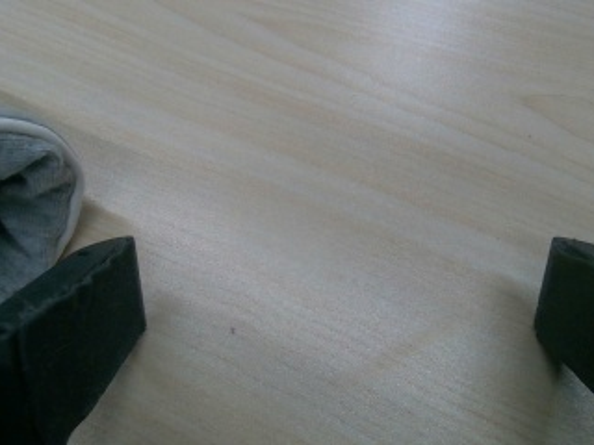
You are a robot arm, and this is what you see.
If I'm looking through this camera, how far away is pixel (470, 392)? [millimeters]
87 millimeters.

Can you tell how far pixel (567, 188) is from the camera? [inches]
4.3 inches.

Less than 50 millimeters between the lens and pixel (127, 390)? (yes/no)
No.

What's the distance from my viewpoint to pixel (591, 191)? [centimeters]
10.9 centimeters.

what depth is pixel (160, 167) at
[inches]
4.6 inches.

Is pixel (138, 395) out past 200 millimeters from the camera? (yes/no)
No.

